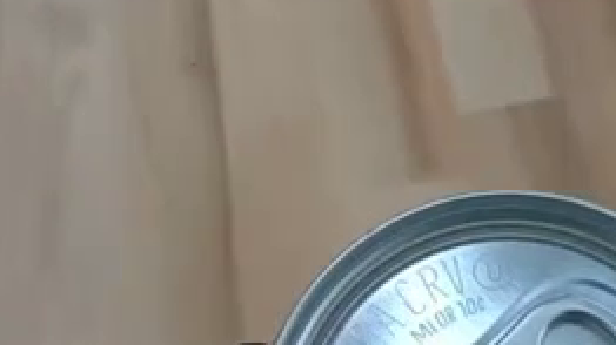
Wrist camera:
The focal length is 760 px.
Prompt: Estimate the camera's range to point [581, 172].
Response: about 11.1 inches

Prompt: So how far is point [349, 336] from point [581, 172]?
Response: about 8.8 inches

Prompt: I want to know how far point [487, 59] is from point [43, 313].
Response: about 7.8 inches

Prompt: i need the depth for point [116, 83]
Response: about 13.4 inches

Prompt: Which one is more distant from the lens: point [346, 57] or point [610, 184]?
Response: point [346, 57]

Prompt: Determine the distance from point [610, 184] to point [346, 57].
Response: about 4.7 inches

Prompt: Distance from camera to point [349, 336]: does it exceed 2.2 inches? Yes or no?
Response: yes

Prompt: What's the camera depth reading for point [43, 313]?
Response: about 11.7 inches

